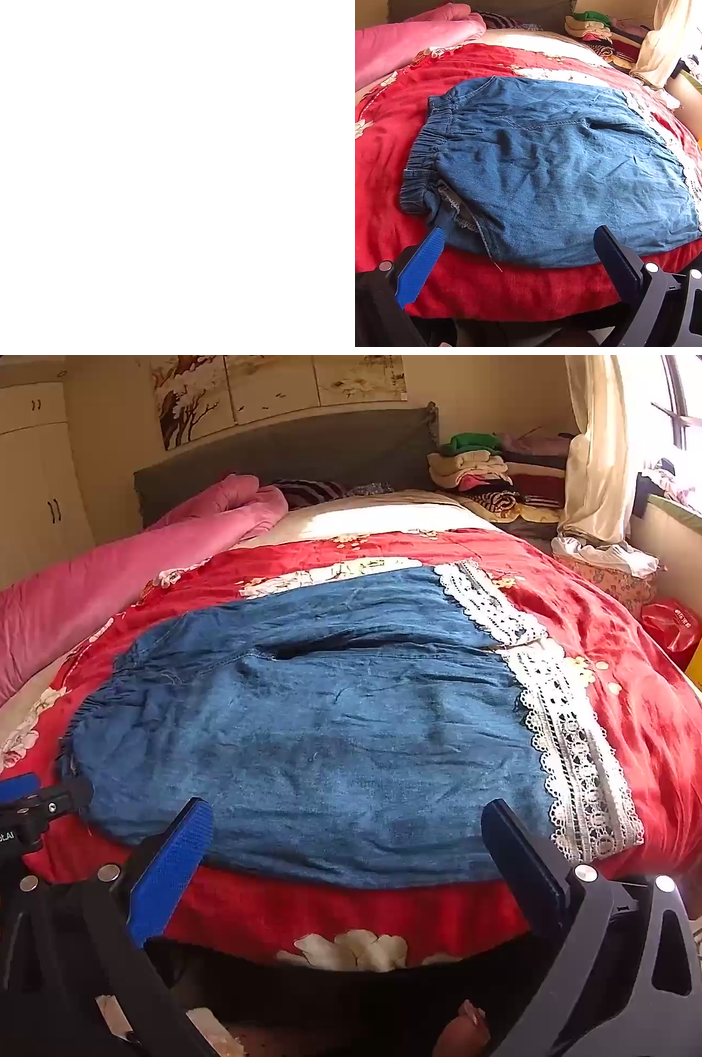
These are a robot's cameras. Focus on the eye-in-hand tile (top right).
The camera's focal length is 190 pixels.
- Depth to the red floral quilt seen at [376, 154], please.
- That's 18.0 cm.
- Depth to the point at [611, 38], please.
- That's 132.3 cm.
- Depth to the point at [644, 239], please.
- That's 17.8 cm.
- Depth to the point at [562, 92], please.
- That's 34.4 cm.
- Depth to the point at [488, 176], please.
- That's 17.6 cm.
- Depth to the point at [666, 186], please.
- That's 23.7 cm.
